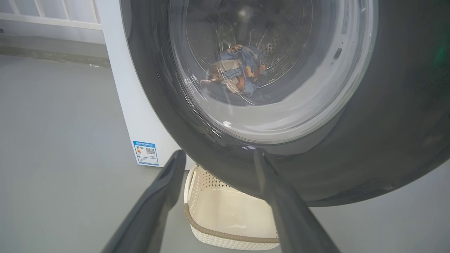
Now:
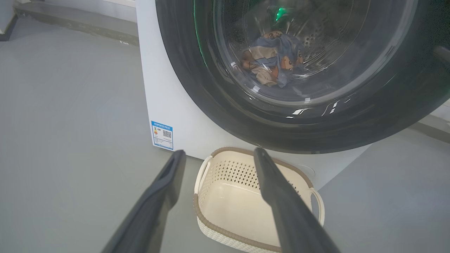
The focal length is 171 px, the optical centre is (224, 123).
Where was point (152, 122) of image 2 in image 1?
[134, 142]
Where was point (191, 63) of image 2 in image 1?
[164, 83]
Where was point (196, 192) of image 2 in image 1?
[186, 201]
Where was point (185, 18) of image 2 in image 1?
[152, 44]
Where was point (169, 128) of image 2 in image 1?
[152, 145]
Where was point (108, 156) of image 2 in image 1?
[93, 182]
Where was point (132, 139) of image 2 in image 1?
[116, 161]
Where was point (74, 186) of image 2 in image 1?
[62, 218]
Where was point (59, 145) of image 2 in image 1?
[40, 180]
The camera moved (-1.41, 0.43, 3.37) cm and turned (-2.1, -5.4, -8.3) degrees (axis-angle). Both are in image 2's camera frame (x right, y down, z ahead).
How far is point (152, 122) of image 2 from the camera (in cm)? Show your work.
Same point in image 1: (134, 142)
Lens distortion: small
With the camera's turn undone = (134, 142) rotated by (2.1, 5.4, 8.3) degrees = (153, 124)
Disparity in y = 124 - 122 = 2 px, too small to triangulate
Estimated depth ~ 48.0 cm
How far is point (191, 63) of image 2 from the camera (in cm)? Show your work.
Same point in image 1: (164, 83)
Lens distortion: small
With the camera's turn undone = (164, 83) rotated by (2.1, 5.4, 8.3) degrees = (188, 71)
Disparity in y = 71 - 63 = 8 px, too small to triangulate
Estimated depth ~ 32.3 cm
